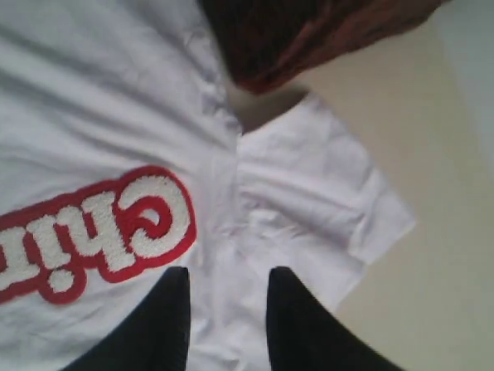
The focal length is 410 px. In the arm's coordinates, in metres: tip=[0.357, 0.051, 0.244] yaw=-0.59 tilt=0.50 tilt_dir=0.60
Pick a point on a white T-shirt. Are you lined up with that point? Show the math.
White T-shirt: at (113, 172)
Going straight down, the gripper lands at: (167, 247)
Error right in the picture ≈ -0.048 m
Error up in the picture ≈ 0.064 m
Picture right, in the arm's axes = (cos(yaw), sin(yaw)) = (cos(-0.59), sin(-0.59)) = (0.831, -0.556)
Picture up, in the arm's axes = (-sin(yaw), cos(yaw)) = (0.556, 0.831)
Move = error right × picture right + error up × picture up = -0.048 × (0.831, -0.556) + 0.064 × (0.556, 0.831) = (-0.004, 0.080) m
New position = tip + move = (0.357, 0.051) + (-0.004, 0.080) = (0.353, 0.131) m
Distance to move = √((-0.004)² + 0.080²) = 0.080 m
Lined up (within 0.02 m)? 0.080 ≥ 0.02, so no
